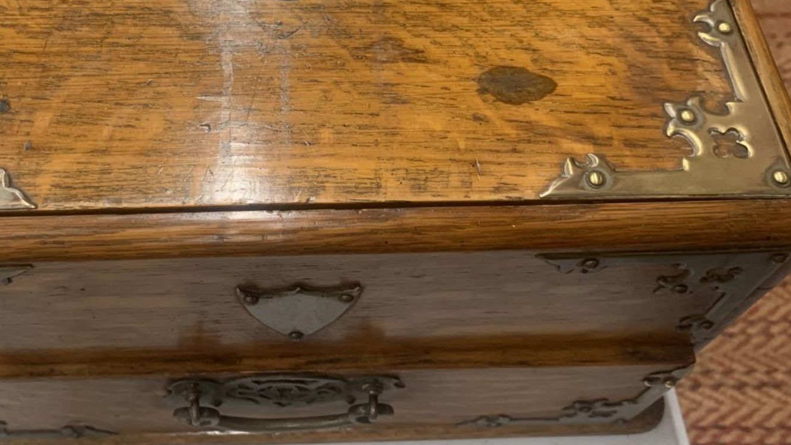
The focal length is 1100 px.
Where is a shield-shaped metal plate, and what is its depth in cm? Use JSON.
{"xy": [299, 307], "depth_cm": 42.6}
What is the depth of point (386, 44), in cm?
42.8
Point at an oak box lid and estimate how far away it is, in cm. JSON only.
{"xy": [250, 63], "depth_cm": 42.4}
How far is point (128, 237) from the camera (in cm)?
38.6
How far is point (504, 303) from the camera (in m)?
0.437
